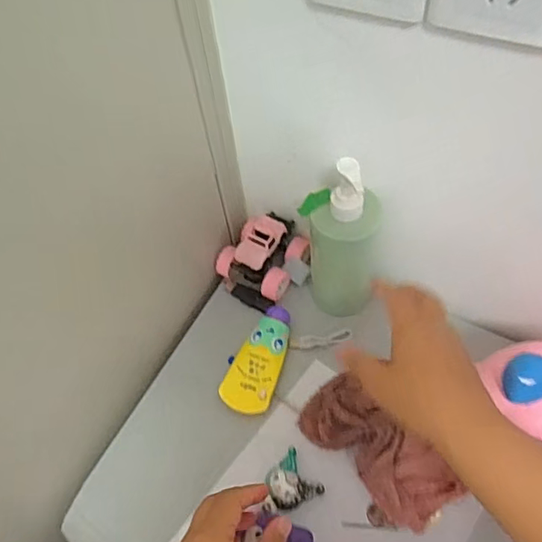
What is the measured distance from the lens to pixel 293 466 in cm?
49.5

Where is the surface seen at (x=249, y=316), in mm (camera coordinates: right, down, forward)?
(-24, 52, 590)

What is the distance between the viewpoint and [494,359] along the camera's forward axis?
0.443 m

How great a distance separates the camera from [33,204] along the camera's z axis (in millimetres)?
467

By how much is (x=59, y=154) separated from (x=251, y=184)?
8.68 inches

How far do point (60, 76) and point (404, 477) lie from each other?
0.485 metres

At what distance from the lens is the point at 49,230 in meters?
0.475

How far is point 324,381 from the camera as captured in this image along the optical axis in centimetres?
53.9

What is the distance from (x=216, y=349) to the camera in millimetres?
578

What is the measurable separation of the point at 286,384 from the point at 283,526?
0.548ft

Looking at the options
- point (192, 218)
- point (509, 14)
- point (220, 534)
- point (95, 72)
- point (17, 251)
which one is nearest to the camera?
point (509, 14)

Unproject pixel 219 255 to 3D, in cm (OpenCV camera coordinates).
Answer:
(-6.2, -1.8, 60.9)

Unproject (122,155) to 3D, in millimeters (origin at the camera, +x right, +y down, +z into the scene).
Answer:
(-152, -119, 528)

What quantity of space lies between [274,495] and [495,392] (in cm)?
21.4

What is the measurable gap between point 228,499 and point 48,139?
35.4 cm

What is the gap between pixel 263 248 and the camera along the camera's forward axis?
0.572 metres

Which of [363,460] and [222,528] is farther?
[363,460]

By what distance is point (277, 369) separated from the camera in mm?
542

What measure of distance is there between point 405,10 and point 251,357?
1.154 ft

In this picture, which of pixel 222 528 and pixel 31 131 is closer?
pixel 222 528

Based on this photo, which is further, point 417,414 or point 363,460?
point 363,460

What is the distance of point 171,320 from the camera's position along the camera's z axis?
0.571 meters

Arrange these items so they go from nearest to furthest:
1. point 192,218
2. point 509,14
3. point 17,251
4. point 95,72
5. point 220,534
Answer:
point 509,14, point 220,534, point 17,251, point 95,72, point 192,218
